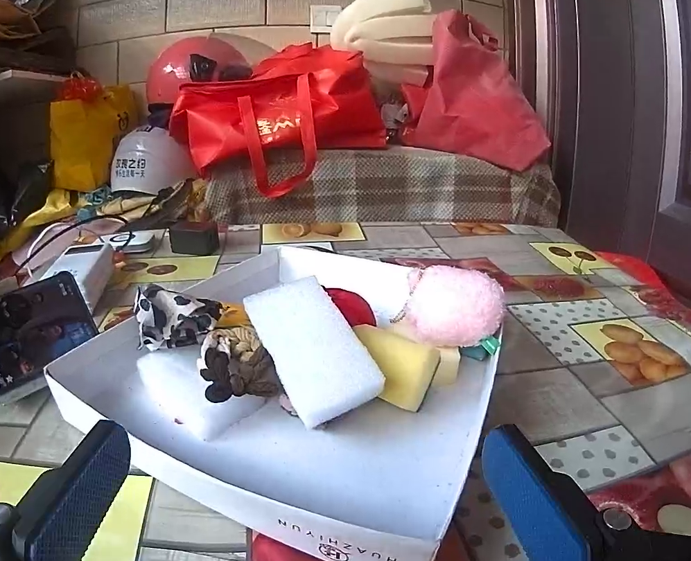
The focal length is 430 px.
estimated depth of pixel [303, 321]	25.5cm.
pixel [242, 101] z-depth	75.4cm.
more distant: pixel [34, 306] or pixel [312, 555]	Pixel [34, 306].
additional distance pixel [388, 173] beyond pixel [240, 522]	64.5cm.
